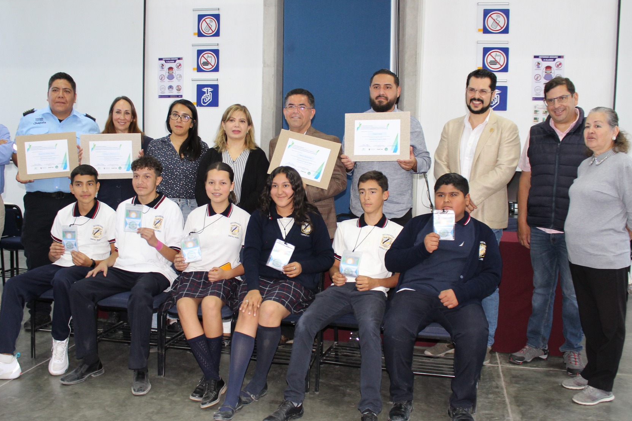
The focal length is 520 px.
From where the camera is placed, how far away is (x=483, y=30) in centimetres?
536

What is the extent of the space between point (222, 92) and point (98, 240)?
9.61 feet

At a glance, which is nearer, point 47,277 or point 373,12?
point 47,277

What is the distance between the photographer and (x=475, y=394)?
2.64 m

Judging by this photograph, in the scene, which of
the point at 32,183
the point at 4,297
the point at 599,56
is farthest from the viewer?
the point at 599,56

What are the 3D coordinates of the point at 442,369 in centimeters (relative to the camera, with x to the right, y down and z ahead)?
(79, 99, 330)

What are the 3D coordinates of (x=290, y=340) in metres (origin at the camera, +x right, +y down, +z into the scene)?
(-0.18, 0.93, 3.73)

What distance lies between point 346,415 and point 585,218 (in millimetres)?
1657

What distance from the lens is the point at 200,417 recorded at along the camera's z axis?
2651 mm

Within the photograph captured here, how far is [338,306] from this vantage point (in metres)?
2.88

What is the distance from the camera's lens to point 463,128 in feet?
11.2

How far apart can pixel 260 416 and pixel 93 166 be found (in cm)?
206

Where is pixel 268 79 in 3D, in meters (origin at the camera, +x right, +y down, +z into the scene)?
(-0.52, -1.42, 5.67)

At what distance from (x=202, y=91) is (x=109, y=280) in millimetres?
3270

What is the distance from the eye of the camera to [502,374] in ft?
10.8

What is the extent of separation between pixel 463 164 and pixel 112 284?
230cm

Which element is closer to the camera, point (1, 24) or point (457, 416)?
point (457, 416)

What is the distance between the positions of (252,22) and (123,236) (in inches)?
132

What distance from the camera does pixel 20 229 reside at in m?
4.67

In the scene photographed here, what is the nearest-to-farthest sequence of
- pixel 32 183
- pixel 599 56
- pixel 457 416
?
pixel 457 416, pixel 32 183, pixel 599 56

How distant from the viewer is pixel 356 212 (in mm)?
3503

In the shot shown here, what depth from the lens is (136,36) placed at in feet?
19.4
